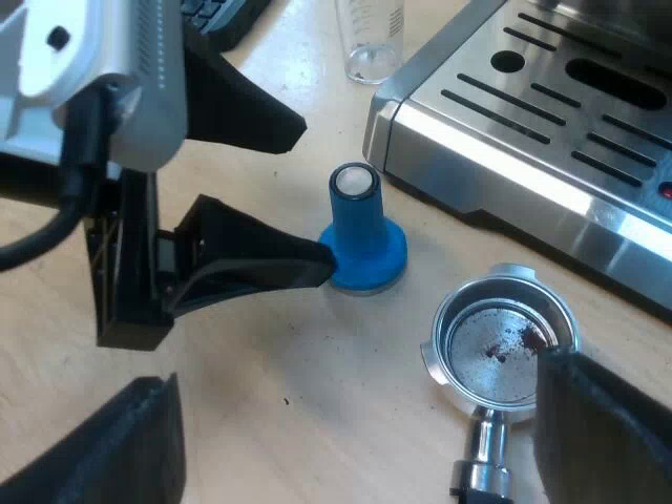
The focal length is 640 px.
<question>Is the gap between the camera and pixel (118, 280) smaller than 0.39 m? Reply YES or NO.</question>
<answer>YES</answer>
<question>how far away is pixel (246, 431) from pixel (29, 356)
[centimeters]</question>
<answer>~13.0 cm</answer>
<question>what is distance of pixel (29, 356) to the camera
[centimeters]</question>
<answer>~35.1 cm</answer>
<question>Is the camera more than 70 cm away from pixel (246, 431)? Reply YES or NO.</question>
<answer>NO</answer>
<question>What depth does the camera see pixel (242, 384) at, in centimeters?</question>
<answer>~33.2 cm</answer>
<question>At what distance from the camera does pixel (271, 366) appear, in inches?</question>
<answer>~13.2 in</answer>
